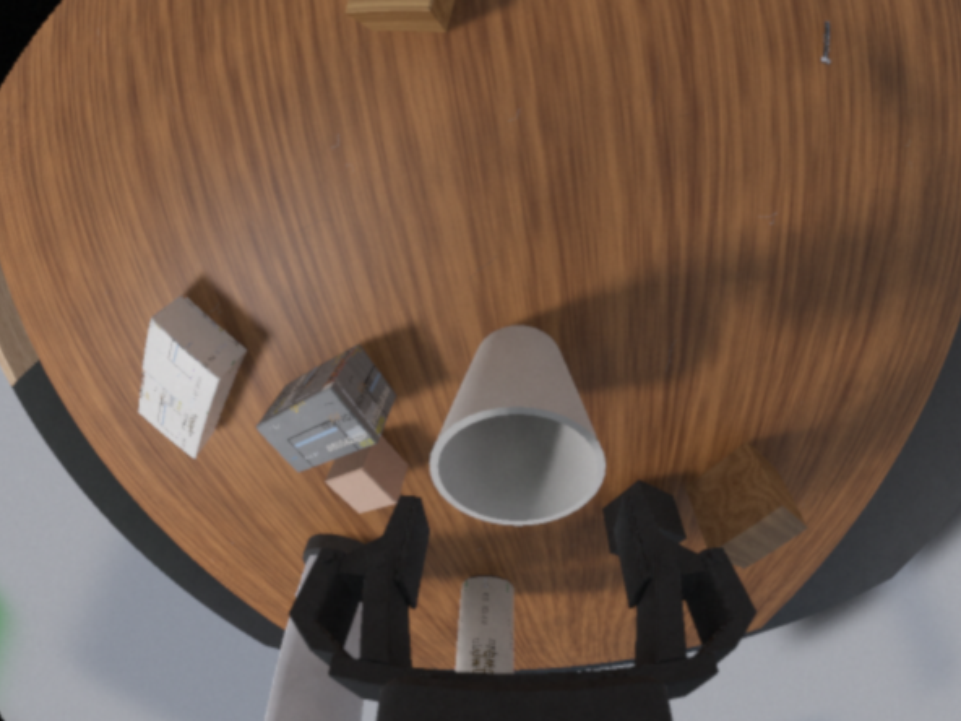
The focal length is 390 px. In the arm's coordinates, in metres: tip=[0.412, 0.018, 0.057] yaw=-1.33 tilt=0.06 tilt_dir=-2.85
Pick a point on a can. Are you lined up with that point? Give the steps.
Can: pixel (486, 626)
Going straight down, the gripper lands at: (521, 353)
Gap right in the picture ≈ -0.033 m
Gap up in the picture ≈ -0.245 m
Picture right, in the arm's axes = (cos(yaw), sin(yaw)) = (cos(-1.33), sin(-1.33)) = (0.238, -0.971)
Picture up, in the arm's axes = (-sin(yaw), cos(yaw)) = (0.971, 0.238)
Move = gap right × picture right + gap up × picture up = -0.033 × (0.238, -0.971) + (-0.245) × (0.971, 0.238) = (-0.246, -0.026) m
Target = tip + move = (0.412, 0.018) + (-0.246, -0.026) = (0.166, -0.008) m
Distance to move = √((-0.246)² + (-0.026)²) = 0.247 m
Lined up (within 0.02 m)? 0.247 ≥ 0.02, so no
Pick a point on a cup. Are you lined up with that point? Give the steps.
Cup: pixel (517, 447)
Going straight down, the gripper lands at: (521, 353)
Gap right in the picture ≈ -0.002 m
Gap up in the picture ≈ -0.034 m
Picture right, in the arm's axes = (cos(yaw), sin(yaw)) = (cos(-1.33), sin(-1.33)) = (0.238, -0.971)
Picture up, in the arm's axes = (-sin(yaw), cos(yaw)) = (0.971, 0.238)
Move = gap right × picture right + gap up × picture up = -0.002 × (0.238, -0.971) + (-0.034) × (0.971, 0.238) = (-0.033, -0.006) m
Target = tip + move = (0.412, 0.018) + (-0.033, -0.006) = (0.379, 0.012) m
Distance to move = √((-0.033)² + (-0.006)²) = 0.034 m
Lined up (within 0.02 m)? 0.034 ≥ 0.02, so no
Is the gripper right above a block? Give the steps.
Block: pixel (369, 476)
Going straight down, the gripper lands at: (521, 353)
Gap right in the picture ≈ -0.090 m
Gap up in the picture ≈ -0.063 m
Picture right, in the arm's axes = (cos(yaw), sin(yaw)) = (cos(-1.33), sin(-1.33)) = (0.238, -0.971)
Picture up, in the arm's axes = (-sin(yaw), cos(yaw)) = (0.971, 0.238)
Move = gap right × picture right + gap up × picture up = -0.090 × (0.238, -0.971) + (-0.063) × (0.971, 0.238) = (-0.083, 0.072) m
Target = tip + move = (0.412, 0.018) + (-0.083, 0.072) = (0.329, 0.090) m
Distance to move = √((-0.083)² + 0.072²) = 0.110 m
Lined up (within 0.02 m)? 0.110 ≥ 0.02, so no
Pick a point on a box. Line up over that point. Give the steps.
Box: pixel (328, 411)
Going straight down, the gripper lands at: (521, 353)
Gap right in the picture ≈ -0.095 m
Gap up in the picture ≈ -0.008 m
Picture right, in the arm's axes = (cos(yaw), sin(yaw)) = (cos(-1.33), sin(-1.33)) = (0.238, -0.971)
Picture up, in the arm's axes = (-sin(yaw), cos(yaw)) = (0.971, 0.238)
Move = gap right × picture right + gap up × picture up = -0.095 × (0.238, -0.971) + (-0.008) × (0.971, 0.238) = (-0.030, 0.090) m
Target = tip + move = (0.412, 0.018) + (-0.030, 0.090) = (0.382, 0.108) m
Distance to move = √((-0.030)² + 0.090²) = 0.095 m
Lined up before the move (within 0.02 m)? 0.095 ≥ 0.02, so no
